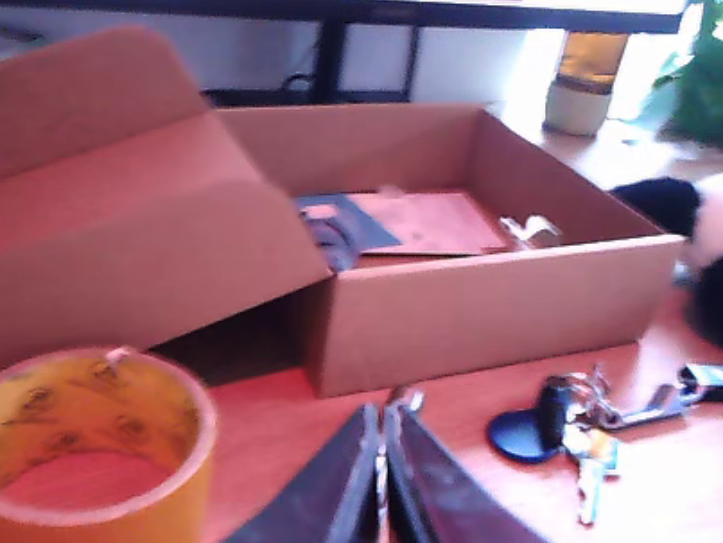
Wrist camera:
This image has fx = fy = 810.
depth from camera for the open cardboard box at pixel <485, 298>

38.6 cm

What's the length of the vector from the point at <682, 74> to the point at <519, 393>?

50.5 cm

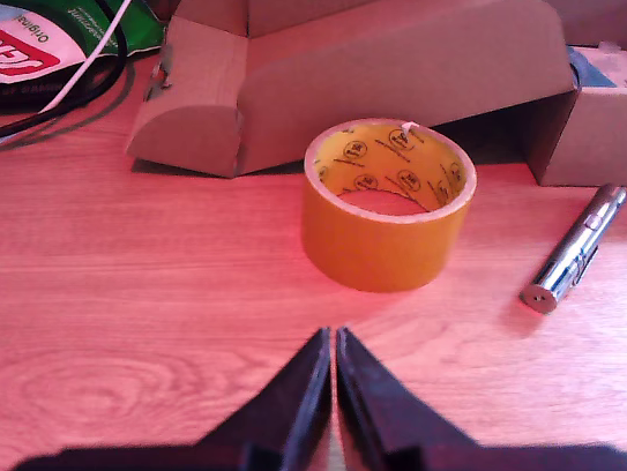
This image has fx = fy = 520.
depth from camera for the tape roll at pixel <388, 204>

29.8 cm

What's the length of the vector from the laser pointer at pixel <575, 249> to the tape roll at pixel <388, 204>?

9.8 cm

